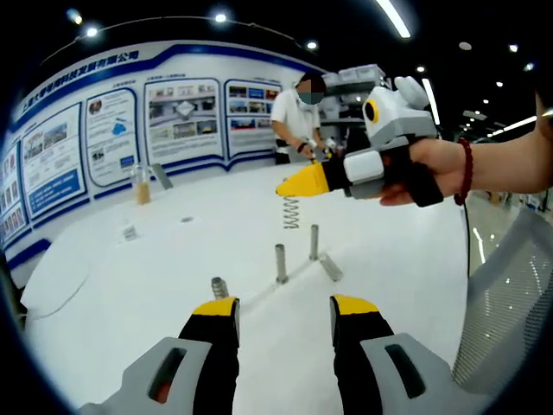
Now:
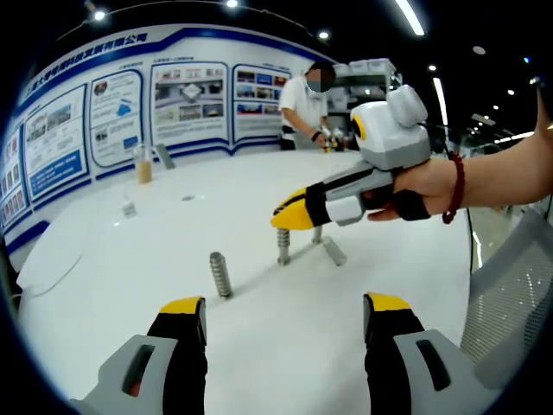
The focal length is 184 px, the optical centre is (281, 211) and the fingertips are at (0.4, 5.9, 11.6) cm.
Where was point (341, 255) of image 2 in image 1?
[338, 270]
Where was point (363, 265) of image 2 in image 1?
[359, 279]
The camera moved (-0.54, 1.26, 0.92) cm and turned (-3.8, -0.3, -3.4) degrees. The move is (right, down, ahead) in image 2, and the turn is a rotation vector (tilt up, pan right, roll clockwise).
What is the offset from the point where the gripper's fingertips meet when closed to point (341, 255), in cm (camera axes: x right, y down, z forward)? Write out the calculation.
In image 1: (338, 270)
Lens distortion: small
Without the rotation = (338, 270) rotated by (3.8, 0.3, 3.4) degrees = (335, 260)
Disparity in x = 335 - 341 = -6 px, too small to triangulate
Estimated depth ≈ 23.5 cm
Right of the camera ≈ 8.3 cm
Down from the camera ≈ 5.9 cm
From the fingertips = (right, down, depth) - fingertips = (8.3, 5.9, 23.5) - (0.4, 5.9, 11.6) = (7.9, 0.0, 11.9) cm
Would the fingertips close on that exact spot? no
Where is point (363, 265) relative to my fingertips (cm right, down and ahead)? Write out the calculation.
In image 1: (359, 279)
Lens distortion: too large to triangulate
Estimated depth ≈ 22.4 cm
Right of the camera ≈ 11.2 cm
Down from the camera ≈ 7.3 cm
From the fingertips = (right, down, depth) - fingertips = (11.2, 7.3, 22.4) - (0.4, 5.9, 11.6) = (10.8, 1.4, 10.8) cm
Would the fingertips close on that exact spot? no
